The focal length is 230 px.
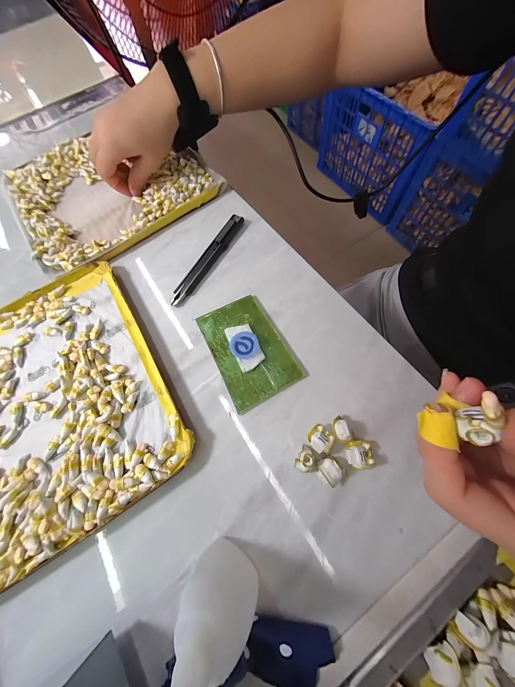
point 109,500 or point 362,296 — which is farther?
point 362,296

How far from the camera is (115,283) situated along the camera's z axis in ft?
0.824

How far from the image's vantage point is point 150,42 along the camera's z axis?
44.3 cm

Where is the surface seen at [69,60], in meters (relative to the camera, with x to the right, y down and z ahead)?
(-0.448, -0.674, 0.551)

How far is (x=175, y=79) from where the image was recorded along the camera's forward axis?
232mm

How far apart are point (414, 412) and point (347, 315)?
0.336 ft

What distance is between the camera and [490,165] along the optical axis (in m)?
0.726

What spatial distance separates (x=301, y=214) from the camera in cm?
119.3

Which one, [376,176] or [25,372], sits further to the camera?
[376,176]

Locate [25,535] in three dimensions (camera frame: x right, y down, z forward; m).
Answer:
(-0.173, 0.143, 0.171)

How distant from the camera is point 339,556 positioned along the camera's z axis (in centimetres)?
16.3

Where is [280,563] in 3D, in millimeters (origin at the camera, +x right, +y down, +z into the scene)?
(17, 157, 164)

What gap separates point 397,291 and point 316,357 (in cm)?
26.5

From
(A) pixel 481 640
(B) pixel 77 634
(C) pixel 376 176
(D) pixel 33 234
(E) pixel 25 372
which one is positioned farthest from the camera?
(C) pixel 376 176

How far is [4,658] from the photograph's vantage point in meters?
0.156

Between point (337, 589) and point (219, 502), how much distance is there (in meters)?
0.100

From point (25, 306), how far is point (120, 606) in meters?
0.291

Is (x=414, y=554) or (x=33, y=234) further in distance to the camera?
(x=33, y=234)

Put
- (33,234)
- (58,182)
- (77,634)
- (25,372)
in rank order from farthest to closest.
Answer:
(58,182)
(33,234)
(25,372)
(77,634)

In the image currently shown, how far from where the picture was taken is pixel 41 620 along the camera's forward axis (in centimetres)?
16.1

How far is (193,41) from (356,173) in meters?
0.944

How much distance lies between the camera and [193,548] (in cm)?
17.2

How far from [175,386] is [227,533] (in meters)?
0.126
